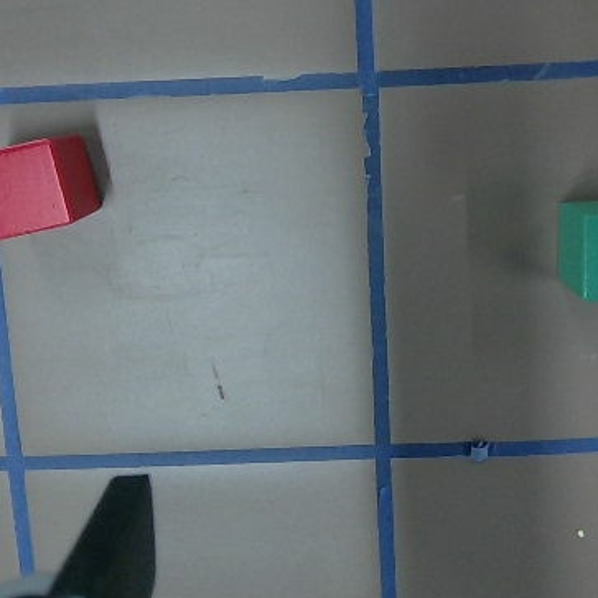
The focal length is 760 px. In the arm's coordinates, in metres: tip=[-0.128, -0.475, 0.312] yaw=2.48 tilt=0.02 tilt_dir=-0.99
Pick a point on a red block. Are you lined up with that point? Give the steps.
Red block: at (37, 185)
Spot straight below the gripper: (352, 251)
Error right in the picture ≈ -0.173 m
Error up in the picture ≈ 0.049 m
Picture right, in the arm's axes = (cos(yaw), sin(yaw)) = (cos(2.48), sin(2.48)) = (-0.789, 0.614)
Picture up, in the arm's axes = (-sin(yaw), cos(yaw)) = (-0.614, -0.789)
Move = error right × picture right + error up × picture up = -0.173 × (-0.789, 0.614) + 0.049 × (-0.614, -0.789) = (0.106, -0.145) m
Goal = tip + move = (-0.128, -0.475) + (0.106, -0.145) = (-0.022, -0.620) m
Distance to move = √(0.106² + (-0.145)²) = 0.180 m
Lined up (within 0.02 m)? 0.180 ≥ 0.02, so no
